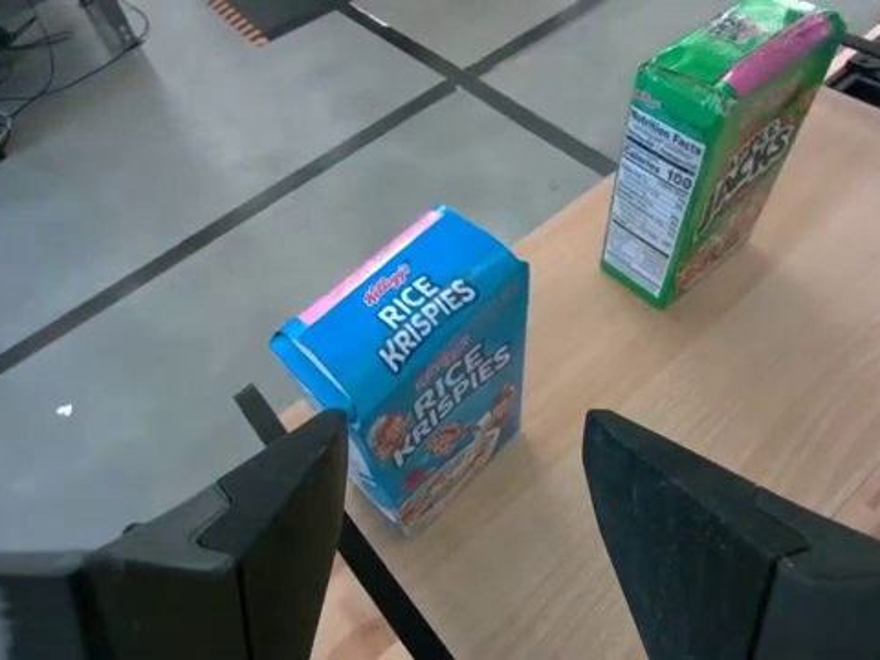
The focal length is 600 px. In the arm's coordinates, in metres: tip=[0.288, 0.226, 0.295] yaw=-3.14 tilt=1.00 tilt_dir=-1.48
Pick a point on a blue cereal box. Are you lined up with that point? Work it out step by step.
Blue cereal box: pixel (402, 349)
Spot straight below the gripper: (504, 619)
Offset right in the picture: about -0.020 m
Offset up in the picture: about 0.044 m
Picture right, in the arm's axes = (cos(yaw), sin(yaw)) = (cos(-3.14), sin(-3.14)) = (-1.000, -0.002)
Picture up, in the arm's axes = (-sin(yaw), cos(yaw)) = (0.002, -1.000)
Move = offset right * picture right + offset up * picture up = -0.020 * (-1.000, -0.002) + 0.044 * (0.002, -1.000) = (0.020, -0.044) m
New position = tip + move = (0.288, 0.226) + (0.020, -0.044) = (0.308, 0.182) m
Length of the move = sqrt(0.020^2 + (-0.044)^2) = 0.048 m
Lined up (within 0.02 m)? 0.048 >= 0.02, so no
